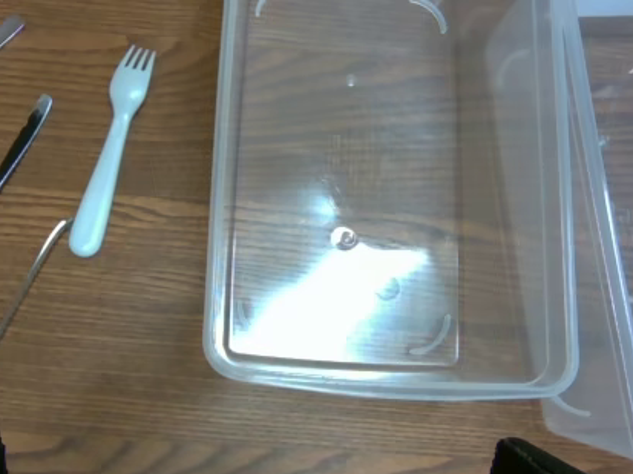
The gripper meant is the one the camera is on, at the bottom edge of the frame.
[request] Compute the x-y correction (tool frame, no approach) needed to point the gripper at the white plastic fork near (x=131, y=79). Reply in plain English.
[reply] To aim the arm at the white plastic fork near (x=131, y=79), jog it 8.5 centimetres to the left and 4.4 centimetres up.
